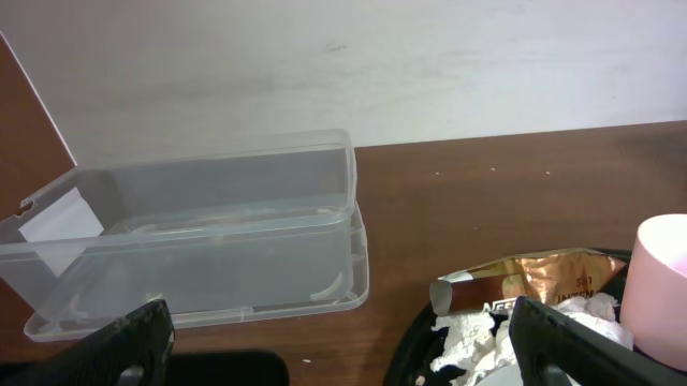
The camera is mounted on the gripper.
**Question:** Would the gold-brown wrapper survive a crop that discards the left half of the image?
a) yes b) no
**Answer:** a)

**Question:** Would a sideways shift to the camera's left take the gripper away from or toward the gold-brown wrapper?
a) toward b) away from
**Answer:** b)

